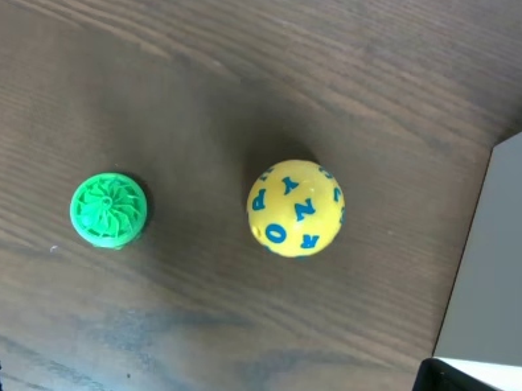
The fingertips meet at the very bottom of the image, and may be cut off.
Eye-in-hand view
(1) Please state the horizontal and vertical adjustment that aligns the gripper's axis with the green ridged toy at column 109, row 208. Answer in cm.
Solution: left: 6.2 centimetres, down: 4.1 centimetres
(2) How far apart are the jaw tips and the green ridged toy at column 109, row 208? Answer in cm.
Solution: 20.8 centimetres
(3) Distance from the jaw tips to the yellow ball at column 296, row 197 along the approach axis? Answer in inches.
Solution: 6.9 inches
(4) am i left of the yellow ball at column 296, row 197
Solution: yes
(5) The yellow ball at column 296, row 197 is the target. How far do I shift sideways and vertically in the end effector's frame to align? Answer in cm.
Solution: right: 5.9 centimetres, down: 2.6 centimetres
